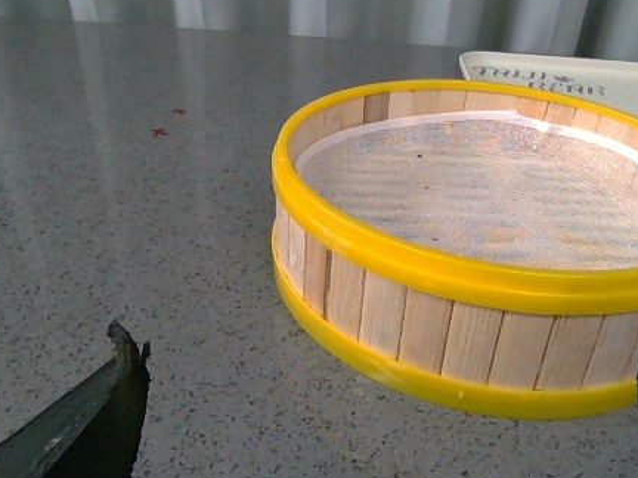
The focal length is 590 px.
Along the camera's viewing axis, pixel (514, 173) is 35.6 centimetres out.
distance from pixel (177, 24) to pixel (287, 163) is roughly 58.0 centimetres
Pixel (210, 449) appears at a camera distance of 21.3 centimetres.
The estimated depth of pixel (143, 263) from the camera is 31.3 centimetres.
